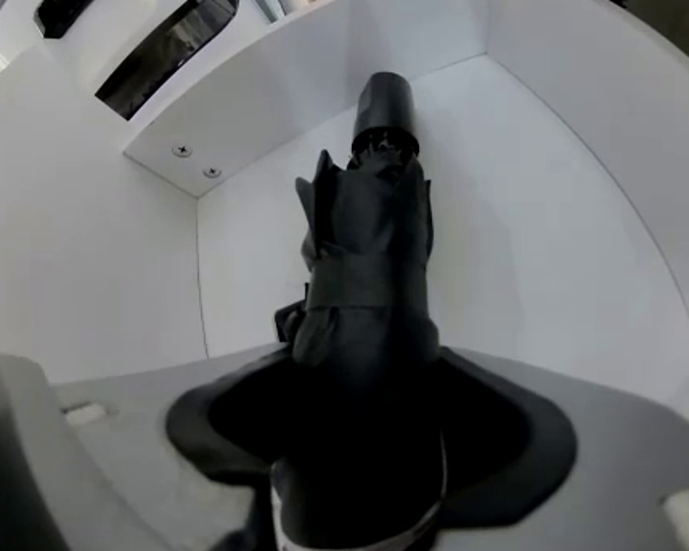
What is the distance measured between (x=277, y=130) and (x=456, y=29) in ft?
0.506

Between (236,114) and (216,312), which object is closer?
(236,114)

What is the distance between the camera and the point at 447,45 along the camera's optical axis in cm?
11.4

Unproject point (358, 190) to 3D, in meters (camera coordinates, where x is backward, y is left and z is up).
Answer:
(-0.090, -0.005, 0.033)

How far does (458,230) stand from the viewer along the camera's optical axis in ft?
0.392

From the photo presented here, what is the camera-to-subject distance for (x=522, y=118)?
10.7 cm

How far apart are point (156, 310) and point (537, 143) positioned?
0.274 m

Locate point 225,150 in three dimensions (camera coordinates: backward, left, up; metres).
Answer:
(-0.165, 0.096, 0.094)

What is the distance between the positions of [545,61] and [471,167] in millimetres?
84

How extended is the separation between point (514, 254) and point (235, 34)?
0.592 m

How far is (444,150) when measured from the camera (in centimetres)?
12.7

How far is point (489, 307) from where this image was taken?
0.355ft

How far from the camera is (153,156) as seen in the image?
14.7 cm

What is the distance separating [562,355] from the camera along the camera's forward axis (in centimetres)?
9.0

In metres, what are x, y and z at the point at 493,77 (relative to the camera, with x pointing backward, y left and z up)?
(-0.116, -0.106, 0.137)

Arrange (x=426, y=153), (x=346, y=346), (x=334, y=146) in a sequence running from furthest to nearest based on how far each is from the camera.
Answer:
(x=334, y=146)
(x=426, y=153)
(x=346, y=346)

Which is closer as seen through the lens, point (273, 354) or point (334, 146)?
point (273, 354)

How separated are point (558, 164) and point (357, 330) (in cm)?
14.2

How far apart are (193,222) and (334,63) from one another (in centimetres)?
17.6

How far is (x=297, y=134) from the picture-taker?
0.548 feet

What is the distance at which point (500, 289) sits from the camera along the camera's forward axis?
4.22 inches

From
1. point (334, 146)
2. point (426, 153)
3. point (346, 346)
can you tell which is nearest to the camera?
point (346, 346)
